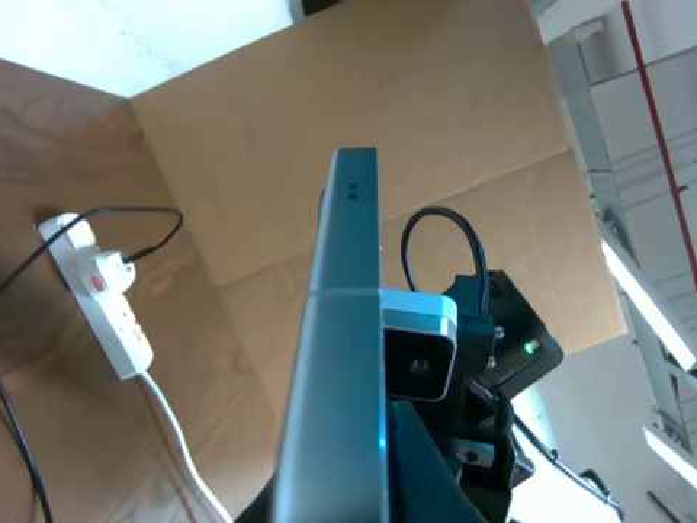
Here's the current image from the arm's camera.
Estimate the camera's range to the spot at pixel (141, 134). [cm] Answer in JSON.
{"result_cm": 92.2}
Say how far the spot at pixel (581, 445) is from the spot at pixel (323, 80). [cm] Answer in JSON.
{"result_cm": 391.3}
camera to the spot at pixel (430, 132) distance pls
[cm] Answer in JSON.
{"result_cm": 90.5}
